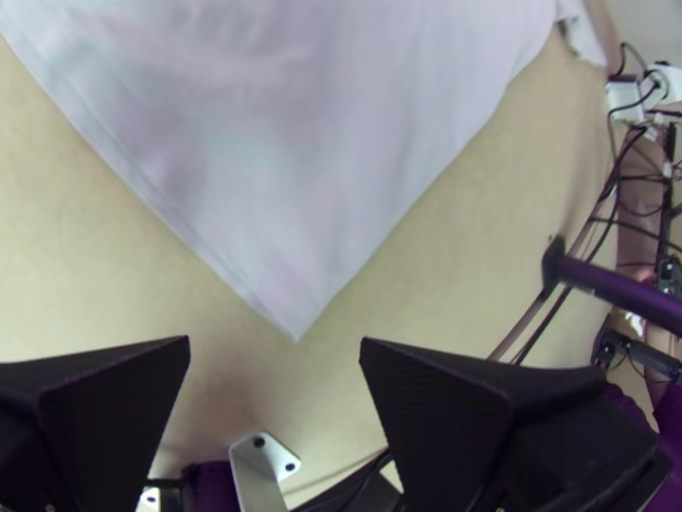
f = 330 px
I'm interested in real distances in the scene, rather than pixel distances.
### Based on this photo, what's the distance between pixel 539,356 and pixel 130,407? Round it.
approximately 16 in

### I'd like the distance from the camera to pixel 539,356. Round it.
approximately 13 in

### depth from camera for pixel 342,22
Round it.
approximately 6 in

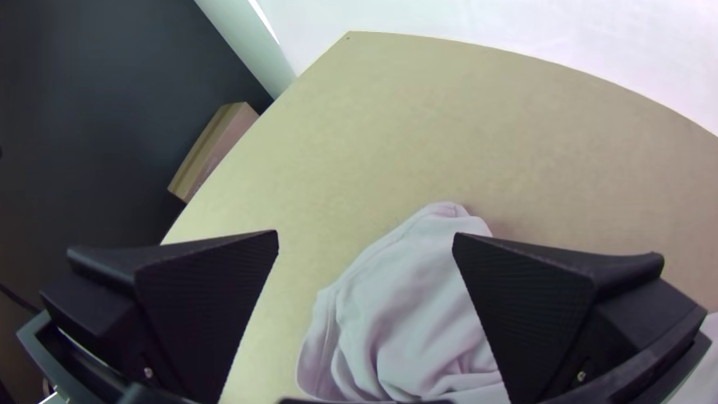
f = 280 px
### Based on this photo, what's the distance between pixel 460,293 and pixel 506,100? Round it.
approximately 8 in

### I'd like the distance from the camera to pixel 372,267. Round it.
approximately 10 in

### depth from camera for pixel 282,164
Round it.
approximately 15 in

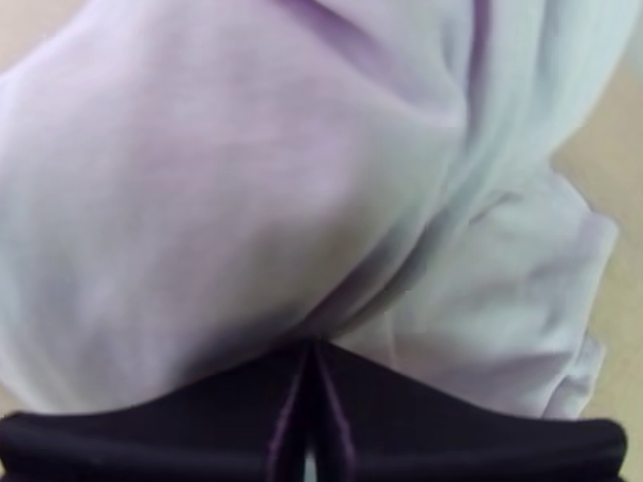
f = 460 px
### Based on this photo, what's the distance between pixel 519,328 and pixel 602,93? Round it.
approximately 10 in

### I'd like the distance from the camera to pixel 618,391. Round it.
approximately 6 in

### depth from camera for pixel 21,33
Round it.
approximately 7 in

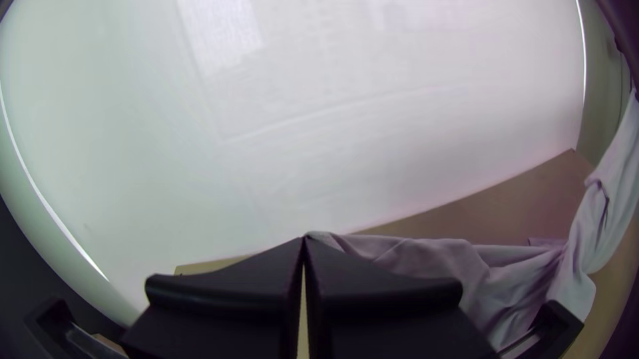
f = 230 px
### Based on this photo, what's the distance between pixel 225,177 and pixel 287,41? Round it.
approximately 9 in

### I'd like the distance from the camera to pixel 225,177. Round it.
approximately 14 in

### depth from camera for pixel 250,242
Round it.
approximately 17 in

